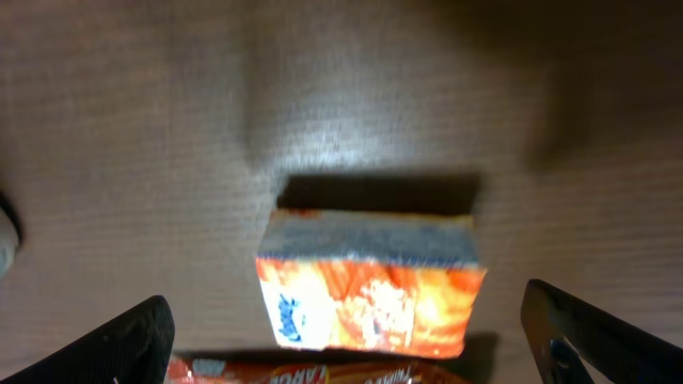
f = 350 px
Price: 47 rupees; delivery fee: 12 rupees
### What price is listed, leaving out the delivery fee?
The listed price is 47 rupees.

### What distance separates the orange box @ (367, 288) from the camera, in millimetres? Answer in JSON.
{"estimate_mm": 110}

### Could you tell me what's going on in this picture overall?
A small orange and white box with a grey upper side sits on a brown surface, with a reddish-brown printed item partly visible below it. Dark gripper fingers show at the lower left and lower right, and part of a pale rounded object is at the left edge. The picture is rather blurry.

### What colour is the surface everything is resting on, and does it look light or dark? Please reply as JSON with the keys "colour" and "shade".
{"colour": "brown", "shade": "dark"}

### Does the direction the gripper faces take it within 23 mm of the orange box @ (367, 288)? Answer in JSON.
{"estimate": true}

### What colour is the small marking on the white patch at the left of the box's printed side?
Blue

